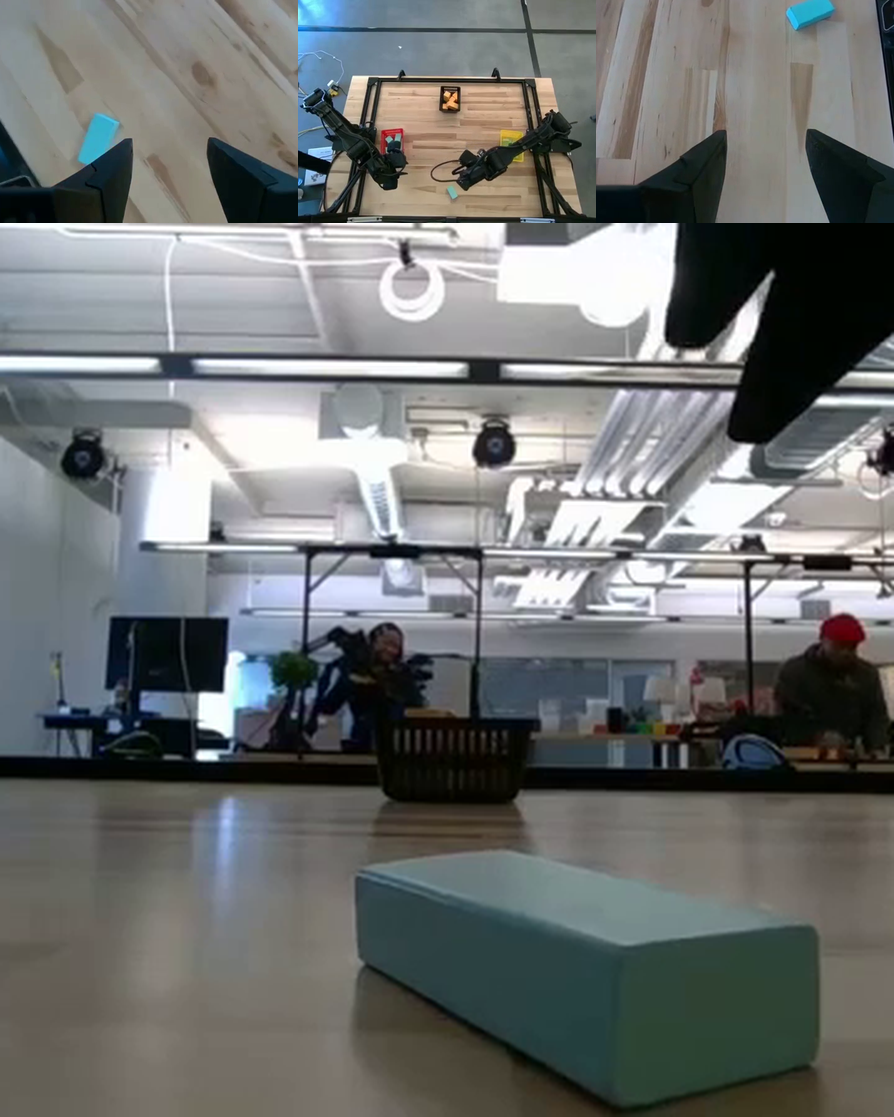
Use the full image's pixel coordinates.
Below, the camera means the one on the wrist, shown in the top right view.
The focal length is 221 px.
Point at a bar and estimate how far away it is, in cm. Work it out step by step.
Pixel: (809, 11)
Opposite edges: (789, 20), (831, 3)
Span in pixels = sqrt((831 - 789)**2 + (20 - 3)**2) = 45 px
True span ~ 6.6 cm
Distance from the camera = focal length * true span / span in pixels = 221 * 6.6 / 45 = 32.4 cm
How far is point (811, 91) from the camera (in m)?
0.287
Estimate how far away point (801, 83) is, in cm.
28.8
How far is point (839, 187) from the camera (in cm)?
7.5
